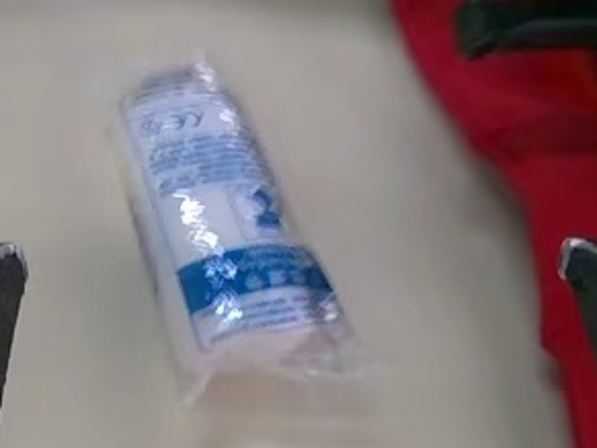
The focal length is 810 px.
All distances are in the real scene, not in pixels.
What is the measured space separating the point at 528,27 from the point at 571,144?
38 mm

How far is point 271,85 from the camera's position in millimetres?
232

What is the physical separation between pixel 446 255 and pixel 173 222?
0.07 metres

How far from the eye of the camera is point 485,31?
0.696 ft

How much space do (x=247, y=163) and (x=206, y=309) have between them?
0.145ft

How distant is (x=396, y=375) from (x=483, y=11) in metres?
0.10

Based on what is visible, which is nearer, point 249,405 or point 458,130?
point 249,405

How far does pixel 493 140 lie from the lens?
0.23 metres

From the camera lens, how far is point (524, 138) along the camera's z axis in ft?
0.76

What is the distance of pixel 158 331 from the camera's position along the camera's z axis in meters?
0.17

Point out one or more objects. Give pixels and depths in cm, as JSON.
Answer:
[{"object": "wrapped bandage roll", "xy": [230, 237], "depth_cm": 18.6}]

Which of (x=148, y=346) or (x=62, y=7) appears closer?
(x=148, y=346)

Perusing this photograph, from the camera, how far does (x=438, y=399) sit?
0.589 feet

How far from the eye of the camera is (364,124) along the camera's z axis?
22.8 centimetres

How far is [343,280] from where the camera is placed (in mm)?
194

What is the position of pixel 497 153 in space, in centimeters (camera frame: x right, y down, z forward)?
(5.4, -2.0, 22.9)

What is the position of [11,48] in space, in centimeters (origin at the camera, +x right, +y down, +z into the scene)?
(-8.2, -5.0, 22.3)
